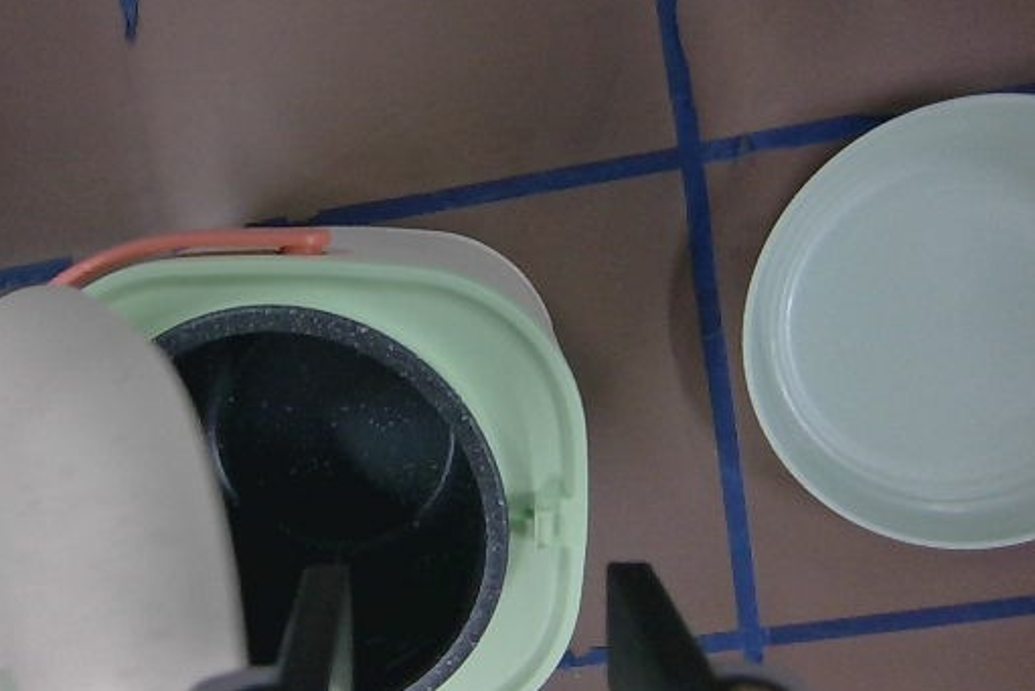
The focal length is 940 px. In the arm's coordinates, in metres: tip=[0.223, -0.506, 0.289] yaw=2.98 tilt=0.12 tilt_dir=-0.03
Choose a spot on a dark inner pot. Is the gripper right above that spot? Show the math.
Dark inner pot: pixel (363, 479)
Where the gripper would land: (495, 437)
Offset right in the picture ≈ -0.059 m
Offset up in the picture ≈ -0.050 m
Picture right, in the arm's axes = (cos(yaw), sin(yaw)) = (cos(2.98), sin(2.98)) = (-0.987, 0.161)
Picture up, in the arm's axes = (-sin(yaw), cos(yaw)) = (-0.161, -0.987)
Move = offset right · picture right + offset up · picture up = -0.059 · (-0.987, 0.161) + (-0.050) · (-0.161, -0.987) = (0.066, 0.040) m
Goal = tip + move = (0.223, -0.506) + (0.066, 0.040) = (0.289, -0.466) m
Distance to move = √(0.066² + 0.040²) = 0.077 m
Lined up (within 0.02 m)? 0.077 ≥ 0.02, so no
